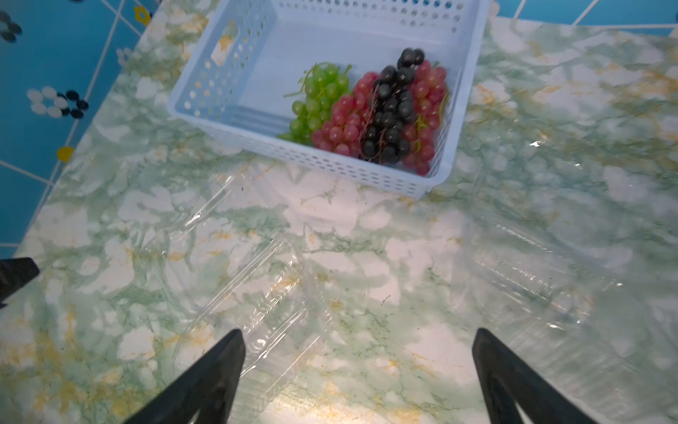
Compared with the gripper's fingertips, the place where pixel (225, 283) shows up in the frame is higher.
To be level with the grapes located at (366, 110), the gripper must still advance 26.7cm.
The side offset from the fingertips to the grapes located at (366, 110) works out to 1.6cm right.
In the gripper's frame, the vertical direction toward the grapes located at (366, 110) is up.
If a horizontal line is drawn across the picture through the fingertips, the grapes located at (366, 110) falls above it.
